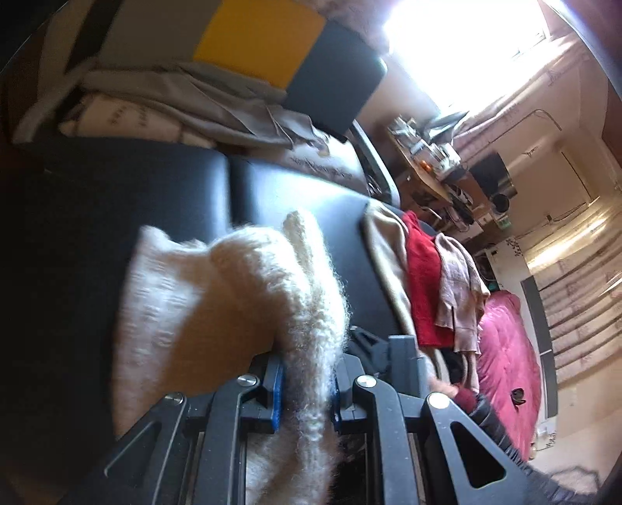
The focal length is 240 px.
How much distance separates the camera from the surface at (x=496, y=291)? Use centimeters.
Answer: 229.0 centimeters
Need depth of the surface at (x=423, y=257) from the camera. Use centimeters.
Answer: 53.1 centimeters
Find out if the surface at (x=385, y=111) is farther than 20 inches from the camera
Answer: Yes
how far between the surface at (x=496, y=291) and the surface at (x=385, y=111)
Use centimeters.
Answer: 253.1 centimeters
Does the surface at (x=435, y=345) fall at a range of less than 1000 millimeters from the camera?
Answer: Yes
